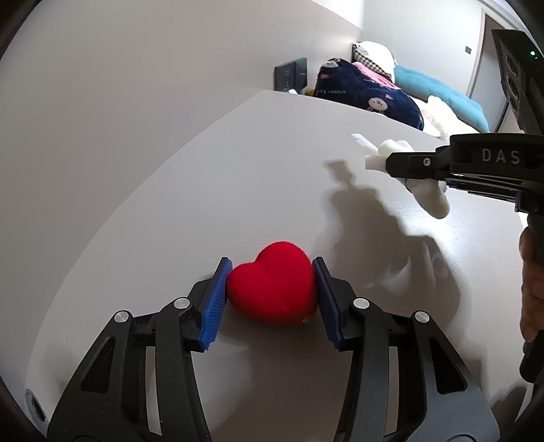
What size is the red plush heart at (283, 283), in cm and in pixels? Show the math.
Actual span ≈ 4.2 cm
Endpoints: (227, 290), (314, 280)
Apparent span = sqrt((314 - 227)^2 + (290 - 280)^2) = 88 px
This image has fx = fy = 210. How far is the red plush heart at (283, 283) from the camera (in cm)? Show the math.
Depth = focal length * actual span / apparent span = 210 * 4.2 / 88 = 10.0 cm
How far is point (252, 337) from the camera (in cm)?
10.4
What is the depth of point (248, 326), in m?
0.108
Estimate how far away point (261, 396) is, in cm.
8.2
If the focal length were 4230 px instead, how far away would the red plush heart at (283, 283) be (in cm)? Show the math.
Depth = focal length * actual span / apparent span = 4230 * 4.2 / 88 = 201.9 cm
